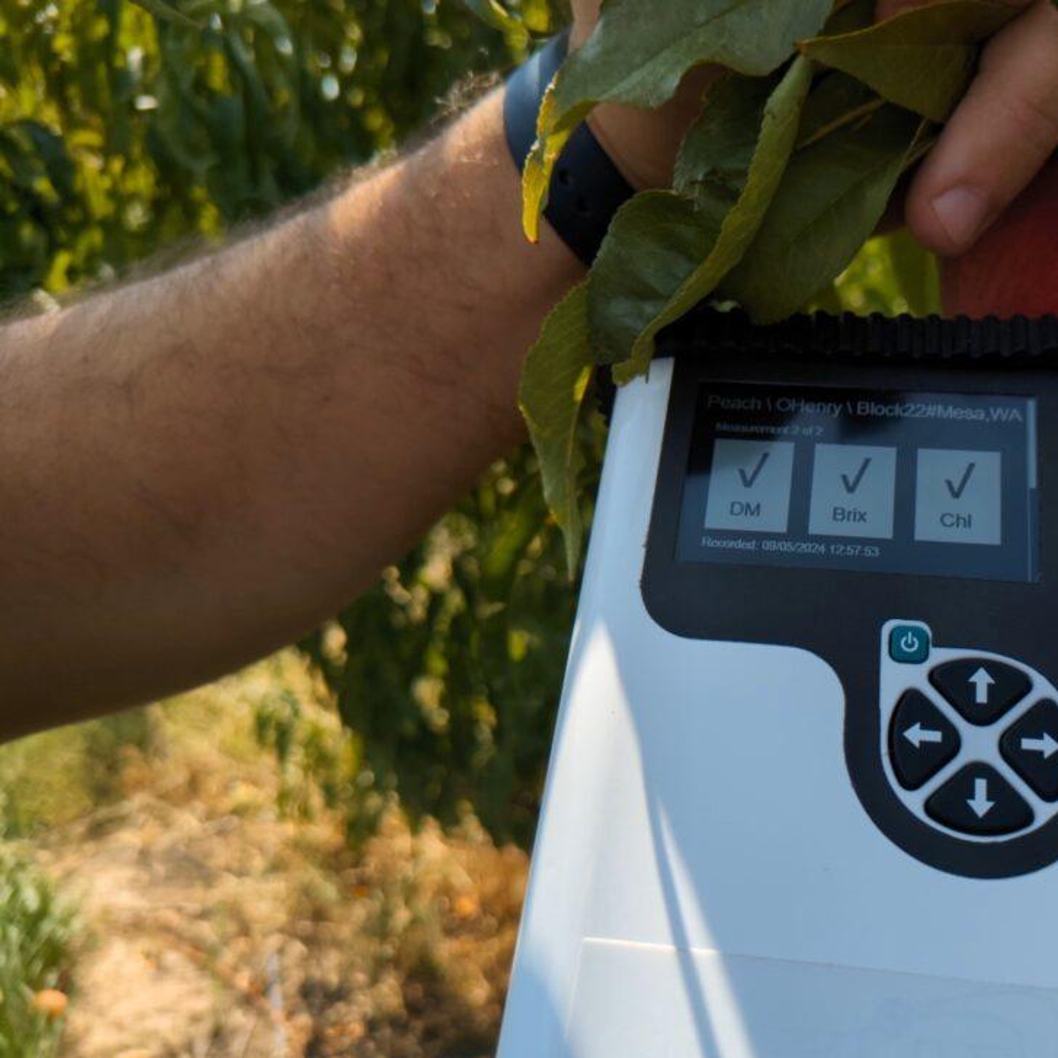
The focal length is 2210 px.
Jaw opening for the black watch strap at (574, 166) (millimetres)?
19 millimetres
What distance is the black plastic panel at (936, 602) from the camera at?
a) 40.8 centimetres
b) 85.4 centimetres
a) 40.8 centimetres
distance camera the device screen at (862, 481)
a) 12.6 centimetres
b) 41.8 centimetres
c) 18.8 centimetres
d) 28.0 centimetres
b) 41.8 centimetres
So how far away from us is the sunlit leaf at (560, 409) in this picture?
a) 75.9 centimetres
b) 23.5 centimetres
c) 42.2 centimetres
c) 42.2 centimetres
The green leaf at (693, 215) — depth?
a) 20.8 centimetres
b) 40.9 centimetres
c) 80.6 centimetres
b) 40.9 centimetres
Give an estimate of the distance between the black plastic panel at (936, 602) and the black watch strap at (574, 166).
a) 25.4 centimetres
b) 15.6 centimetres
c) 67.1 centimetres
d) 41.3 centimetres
b) 15.6 centimetres
